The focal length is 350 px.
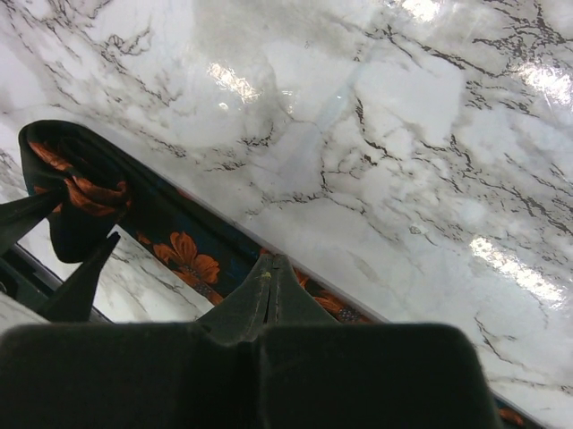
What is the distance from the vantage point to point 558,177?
0.128m

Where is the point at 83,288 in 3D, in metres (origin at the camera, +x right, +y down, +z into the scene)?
(-0.087, 0.031, 0.148)

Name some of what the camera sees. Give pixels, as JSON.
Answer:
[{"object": "flat tie", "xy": [183, 250]}]

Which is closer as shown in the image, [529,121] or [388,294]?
[529,121]

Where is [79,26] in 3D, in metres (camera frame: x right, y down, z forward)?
(-0.110, -0.100, 0.182)

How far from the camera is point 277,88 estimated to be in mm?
155

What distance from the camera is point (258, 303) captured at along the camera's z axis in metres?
0.093

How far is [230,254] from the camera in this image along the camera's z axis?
188 mm

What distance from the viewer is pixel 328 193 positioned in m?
0.165

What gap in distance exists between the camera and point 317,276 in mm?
186

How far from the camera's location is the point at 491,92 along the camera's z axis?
0.412 feet

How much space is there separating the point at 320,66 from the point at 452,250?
3.82 inches

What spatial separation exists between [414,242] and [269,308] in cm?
9.3

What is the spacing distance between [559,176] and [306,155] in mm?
98

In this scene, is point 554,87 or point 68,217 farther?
point 68,217

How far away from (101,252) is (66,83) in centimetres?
10.6

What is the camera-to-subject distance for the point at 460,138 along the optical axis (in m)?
0.135

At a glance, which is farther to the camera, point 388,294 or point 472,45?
point 388,294
